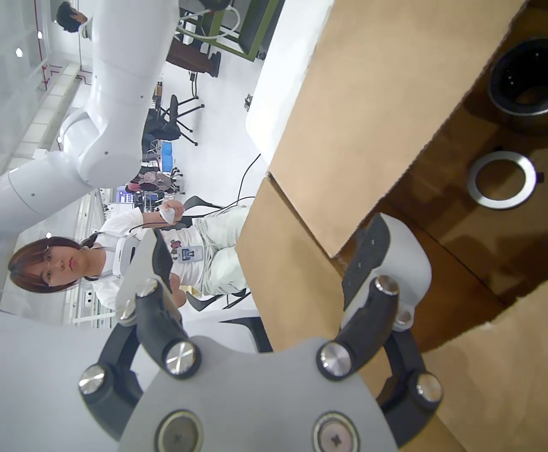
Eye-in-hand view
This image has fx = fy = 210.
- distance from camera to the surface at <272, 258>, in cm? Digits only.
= 19.9
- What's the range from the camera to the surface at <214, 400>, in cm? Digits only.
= 4.9
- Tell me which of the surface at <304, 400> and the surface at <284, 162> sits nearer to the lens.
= surface at <304, 400>
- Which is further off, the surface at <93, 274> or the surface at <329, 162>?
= surface at <93, 274>
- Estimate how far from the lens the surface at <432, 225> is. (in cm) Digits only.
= 21.2
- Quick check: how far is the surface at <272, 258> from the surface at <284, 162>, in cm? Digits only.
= 9.1
